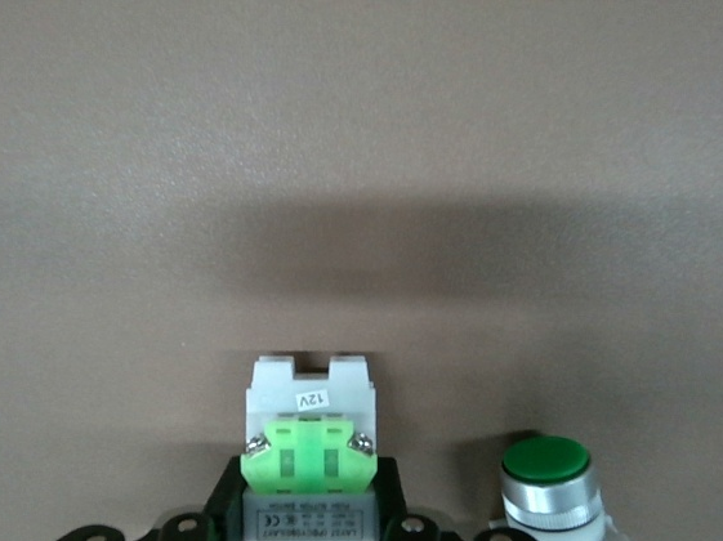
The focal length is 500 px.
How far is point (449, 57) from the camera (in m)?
0.141
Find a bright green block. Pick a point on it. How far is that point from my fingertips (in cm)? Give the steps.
Where the fingertips would meet: at (311, 503), depth: about 16.4 cm
Bright green block: at (308, 457), depth: about 14.1 cm
Forward = object depth - fingertip depth = 14.1 - 16.4 = -2.3 cm
Right of the fingertips: about 0.1 cm
Down from the fingertips: about -2.2 cm
Total distance = sqrt(forward^2 + right^2 + down^2) = sqrt((-2.3)^2 + 0.1^2 + (-2.2)^2) = 3.2 cm
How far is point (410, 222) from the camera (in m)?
0.150
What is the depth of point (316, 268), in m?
0.154
